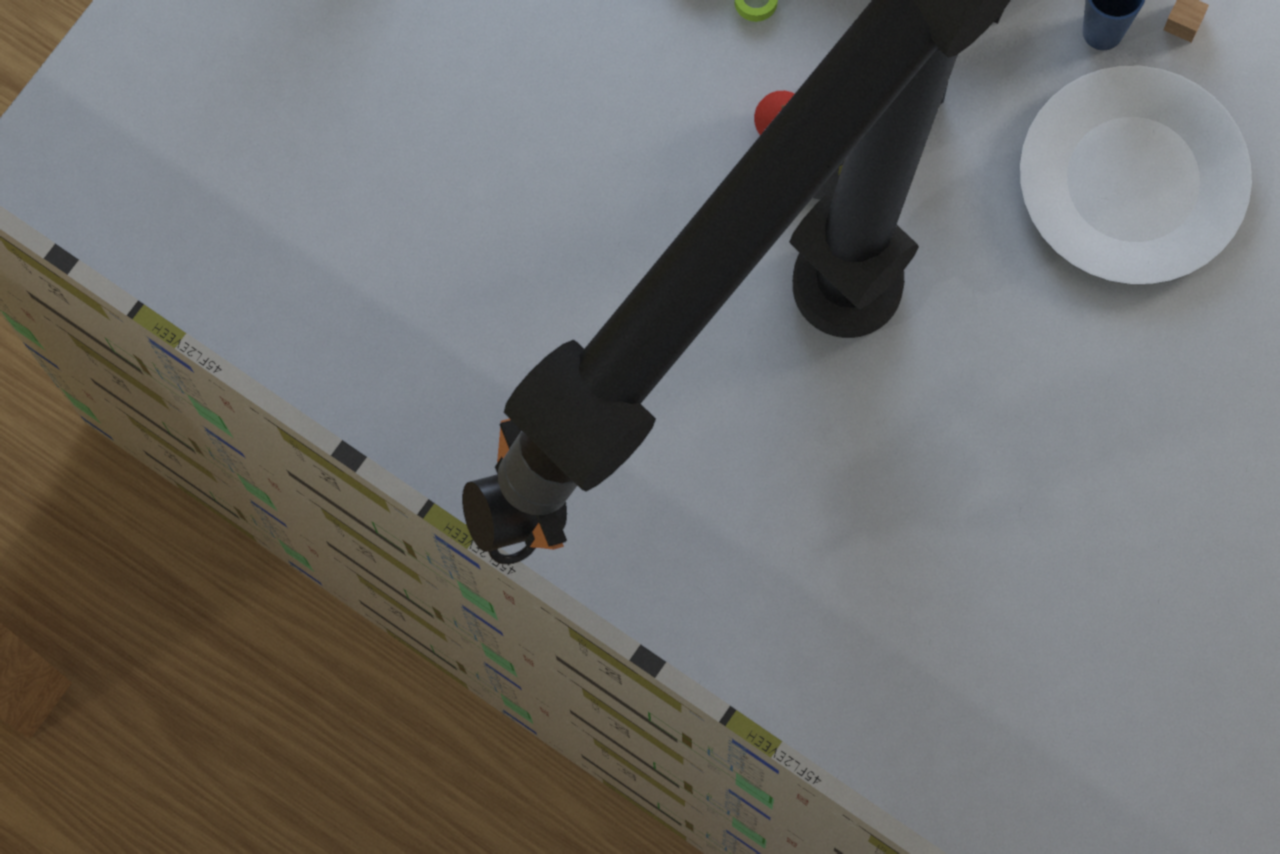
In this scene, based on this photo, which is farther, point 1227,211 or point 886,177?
point 1227,211

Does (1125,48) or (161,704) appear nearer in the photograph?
(1125,48)

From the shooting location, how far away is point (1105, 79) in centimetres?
333.5

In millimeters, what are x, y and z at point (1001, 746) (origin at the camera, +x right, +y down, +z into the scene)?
(381, 337, 3169)

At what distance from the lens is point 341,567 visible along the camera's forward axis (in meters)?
3.82

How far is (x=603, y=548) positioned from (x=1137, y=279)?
0.65 metres

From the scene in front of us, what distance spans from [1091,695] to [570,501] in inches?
23.31

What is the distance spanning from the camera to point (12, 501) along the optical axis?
423.2cm

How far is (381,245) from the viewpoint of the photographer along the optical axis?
10.900 ft

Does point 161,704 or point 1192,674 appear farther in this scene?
point 161,704

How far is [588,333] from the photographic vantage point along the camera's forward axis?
329.2 cm

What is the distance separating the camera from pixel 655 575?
322.2 cm

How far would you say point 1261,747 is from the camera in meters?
3.16

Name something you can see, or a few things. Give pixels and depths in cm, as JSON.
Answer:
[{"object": "block", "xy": [1186, 18], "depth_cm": 333.4}]

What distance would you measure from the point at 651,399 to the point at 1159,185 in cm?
61.0

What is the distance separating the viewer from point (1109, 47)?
335.4cm

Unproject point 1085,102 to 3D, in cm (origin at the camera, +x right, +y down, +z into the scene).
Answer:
(49.4, -36.0, 333.4)

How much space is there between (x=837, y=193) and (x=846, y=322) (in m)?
0.26
